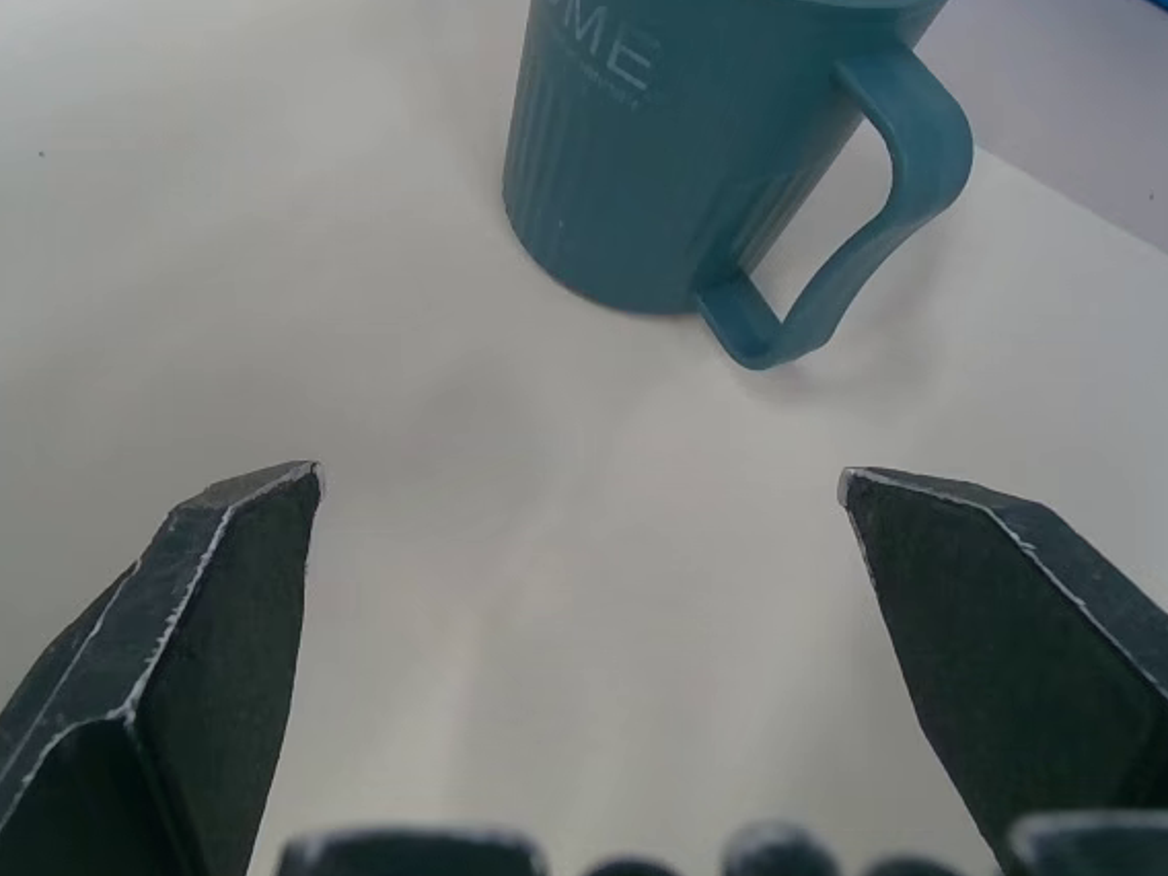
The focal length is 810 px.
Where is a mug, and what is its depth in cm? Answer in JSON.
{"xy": [694, 87], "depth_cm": 14.2}
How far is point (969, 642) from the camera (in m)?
0.077
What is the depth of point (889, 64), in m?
0.136
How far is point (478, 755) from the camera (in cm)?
15.1
